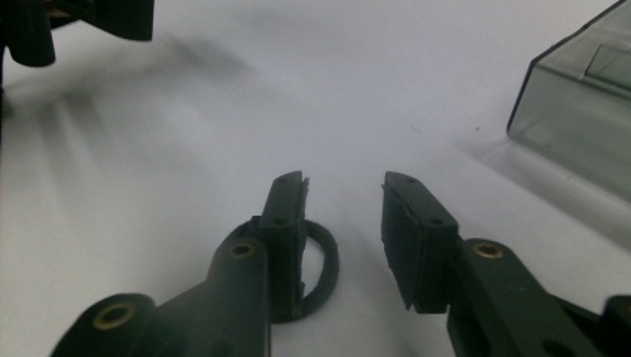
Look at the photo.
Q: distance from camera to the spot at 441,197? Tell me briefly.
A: 13.9 centimetres, roughly.
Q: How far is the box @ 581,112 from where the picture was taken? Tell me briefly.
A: About 11.2 centimetres from the camera.
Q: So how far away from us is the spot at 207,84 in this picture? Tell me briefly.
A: The depth is 22.8 centimetres.
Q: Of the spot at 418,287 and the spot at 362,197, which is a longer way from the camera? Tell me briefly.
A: The spot at 362,197 is deeper.
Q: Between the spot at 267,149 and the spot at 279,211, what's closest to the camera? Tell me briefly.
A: Going with the spot at 279,211.
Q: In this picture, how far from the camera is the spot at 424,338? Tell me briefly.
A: It's about 10.6 centimetres away.
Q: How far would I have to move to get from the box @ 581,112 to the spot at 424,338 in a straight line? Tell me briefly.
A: Best guess: 9.5 centimetres.
